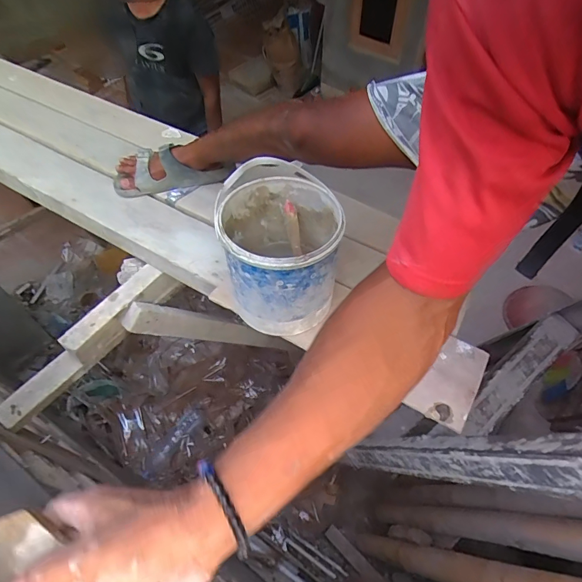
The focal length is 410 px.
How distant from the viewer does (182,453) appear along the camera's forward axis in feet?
5.31

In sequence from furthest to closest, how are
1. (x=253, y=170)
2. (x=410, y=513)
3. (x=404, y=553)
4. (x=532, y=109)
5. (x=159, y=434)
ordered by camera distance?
(x=159, y=434), (x=410, y=513), (x=404, y=553), (x=253, y=170), (x=532, y=109)

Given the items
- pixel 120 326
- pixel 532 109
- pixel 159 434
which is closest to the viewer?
pixel 532 109

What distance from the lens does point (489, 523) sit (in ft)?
3.32

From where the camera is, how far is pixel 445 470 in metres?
0.72

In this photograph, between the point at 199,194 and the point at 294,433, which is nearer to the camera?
the point at 294,433

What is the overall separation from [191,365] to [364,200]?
4.219ft

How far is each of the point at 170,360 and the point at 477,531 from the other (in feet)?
4.19

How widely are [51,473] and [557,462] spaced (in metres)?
0.79

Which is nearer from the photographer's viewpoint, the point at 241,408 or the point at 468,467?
the point at 468,467

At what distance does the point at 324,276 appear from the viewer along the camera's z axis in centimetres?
58.9

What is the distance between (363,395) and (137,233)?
65.3 centimetres

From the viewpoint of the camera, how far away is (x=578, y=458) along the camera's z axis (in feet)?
1.47

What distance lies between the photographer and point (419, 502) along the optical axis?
4.606 feet

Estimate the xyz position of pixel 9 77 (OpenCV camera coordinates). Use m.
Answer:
(-0.769, -0.584, 1.113)

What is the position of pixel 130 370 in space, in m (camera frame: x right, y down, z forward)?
(-0.773, 0.380, 1.960)

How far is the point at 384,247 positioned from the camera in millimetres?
772

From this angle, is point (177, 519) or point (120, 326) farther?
point (120, 326)

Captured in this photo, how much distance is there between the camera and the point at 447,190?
27.5cm

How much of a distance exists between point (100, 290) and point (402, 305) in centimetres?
225.0

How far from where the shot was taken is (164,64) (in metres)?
1.52

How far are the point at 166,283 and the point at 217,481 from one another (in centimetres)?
64.9

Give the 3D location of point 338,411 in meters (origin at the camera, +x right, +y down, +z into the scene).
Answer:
(0.035, 0.087, 0.295)
